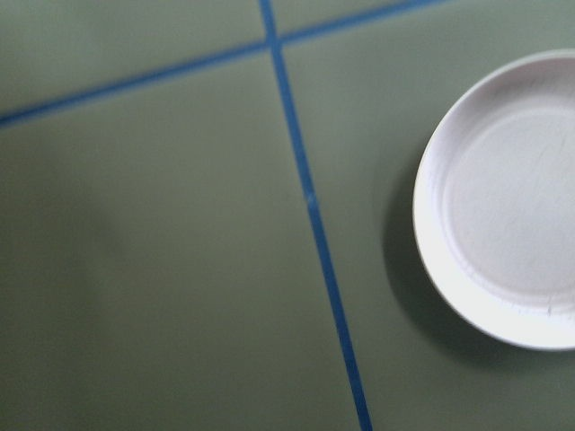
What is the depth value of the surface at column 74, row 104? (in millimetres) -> 367
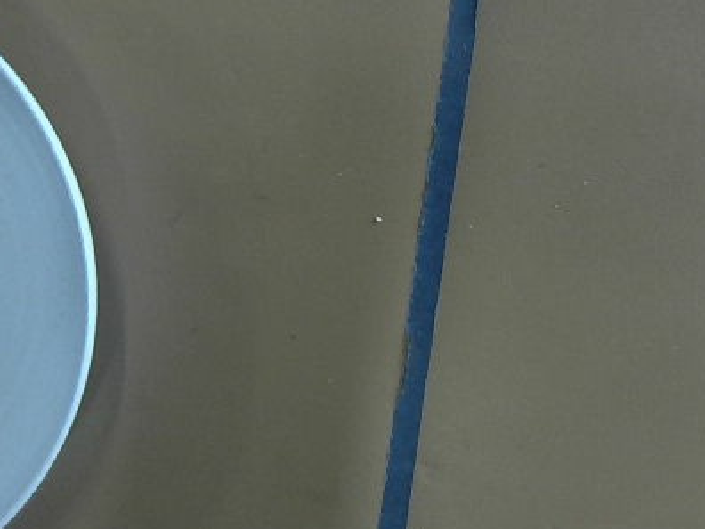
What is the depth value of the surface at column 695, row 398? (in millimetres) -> 285
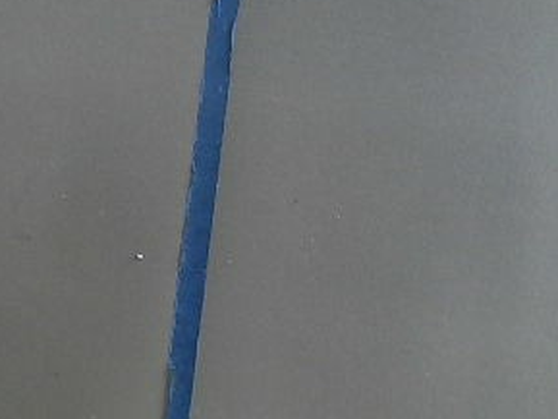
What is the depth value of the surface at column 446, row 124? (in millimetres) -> 332
